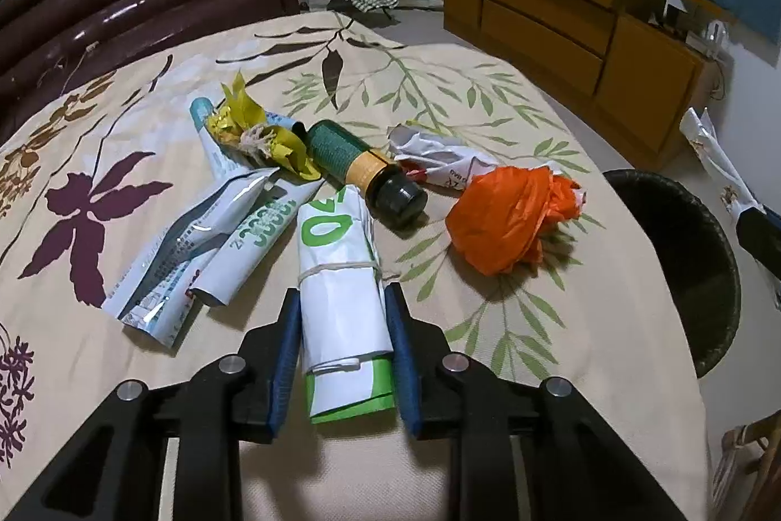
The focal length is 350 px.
The rolled white-and-green packet won't move. To reach it, does the crumpled white paper at [436, 161] go up or down in the image? -> down
Given the location of the crumpled white paper at [436, 161], what camera-frame translation (left/right, up/down, forward/back) would bring the dark cap at [399, 199] to it? -> 2.1 centimeters to the right; 1.9 centimeters up; 1.4 centimeters forward
Fingers open to 5 centimeters. Is the rolled white-and-green packet too wide for them? -> no
To bring the crumpled yellow wrapper to the orange plastic bag at [510, 217], should the robot move it toward the left or the right side of the image? -> right
So to get the crumpled yellow wrapper to the orange plastic bag at [510, 217], are we moving it closer to the camera or farther from the camera? -> closer
Moving the orange plastic bag at [510, 217] toward the crumpled yellow wrapper: up or down, as seen in the picture? -> up
Measured from the camera, is the crumpled white paper at [436, 161] closer or farther than the rolled white-and-green packet? -> farther
